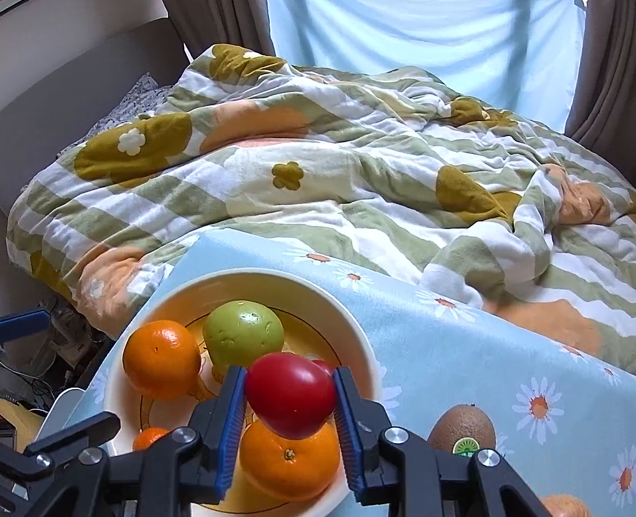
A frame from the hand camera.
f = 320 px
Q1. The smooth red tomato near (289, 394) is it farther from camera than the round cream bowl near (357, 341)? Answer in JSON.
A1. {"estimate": false}

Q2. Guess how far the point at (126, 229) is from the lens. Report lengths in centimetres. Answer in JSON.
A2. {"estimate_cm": 60.4}

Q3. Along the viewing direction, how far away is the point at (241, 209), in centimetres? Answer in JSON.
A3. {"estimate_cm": 61.7}

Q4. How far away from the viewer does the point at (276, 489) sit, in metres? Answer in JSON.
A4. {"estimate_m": 0.134}

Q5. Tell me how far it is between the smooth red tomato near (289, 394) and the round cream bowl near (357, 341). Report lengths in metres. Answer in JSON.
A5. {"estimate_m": 0.109}

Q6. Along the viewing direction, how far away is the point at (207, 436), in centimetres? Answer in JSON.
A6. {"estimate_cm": 7.0}

